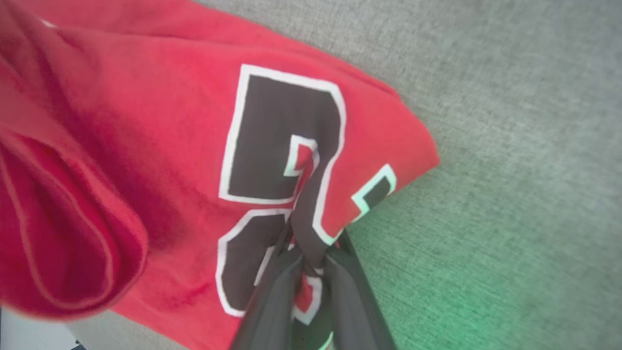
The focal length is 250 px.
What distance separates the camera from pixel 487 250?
8.9cm

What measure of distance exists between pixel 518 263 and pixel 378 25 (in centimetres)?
10.3

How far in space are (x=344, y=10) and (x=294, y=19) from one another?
2.1 cm

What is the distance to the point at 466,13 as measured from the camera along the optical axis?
0.294ft

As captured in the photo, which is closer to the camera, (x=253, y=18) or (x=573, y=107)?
(x=573, y=107)

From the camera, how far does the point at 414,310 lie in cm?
9.7

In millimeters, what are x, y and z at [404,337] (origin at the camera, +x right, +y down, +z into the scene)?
(38, 65, 98)

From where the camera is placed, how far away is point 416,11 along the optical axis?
0.307ft

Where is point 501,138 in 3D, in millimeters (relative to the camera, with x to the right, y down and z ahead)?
(68, -13, 87)

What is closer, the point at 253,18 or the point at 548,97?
the point at 548,97

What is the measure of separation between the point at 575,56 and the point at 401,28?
2.39 inches

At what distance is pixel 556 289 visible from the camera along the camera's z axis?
0.277 feet

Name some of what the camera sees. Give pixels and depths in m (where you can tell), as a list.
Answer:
- cushion (514, 144): 0.086 m
- jersey (163, 120)

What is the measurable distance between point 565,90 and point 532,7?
32 millimetres

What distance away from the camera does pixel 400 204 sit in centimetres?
9.6

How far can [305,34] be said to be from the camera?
0.103 metres

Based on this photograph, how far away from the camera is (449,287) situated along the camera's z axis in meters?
0.093
